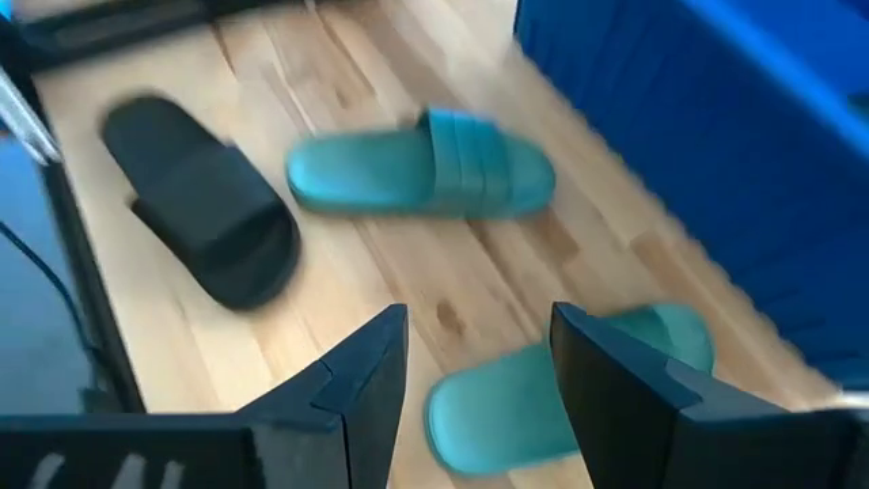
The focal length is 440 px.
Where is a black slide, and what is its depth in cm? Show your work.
Location: (209, 205)
Edges: (157, 236), (244, 156)
Span in the image = sqrt((244 - 157)^2 + (236 - 156)^2) = 118 px
Physical span ≈ 10.0 cm
Distance = focal length * physical span / span in the image = 440 * 10.0 / 118 = 37.3 cm
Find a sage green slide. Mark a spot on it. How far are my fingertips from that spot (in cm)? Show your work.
Where the fingertips would meet: at (484, 321), depth ≈ 10.9 cm
Sage green slide: at (451, 169), depth ≈ 40.0 cm
Forward = object depth - fingertip depth = 40.0 - 10.9 = 29.1 cm
Right of the fingertips ≈ -0.2 cm
Down from the fingertips ≈ -8.9 cm
Straight-line distance = sqrt(forward^2 + right^2 + down^2) = sqrt(29.1^2 + (-0.2)^2 + (-8.9)^2) = 30.4 cm
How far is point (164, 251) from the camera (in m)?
0.413
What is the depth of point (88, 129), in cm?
46.4
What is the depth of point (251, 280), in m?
0.385
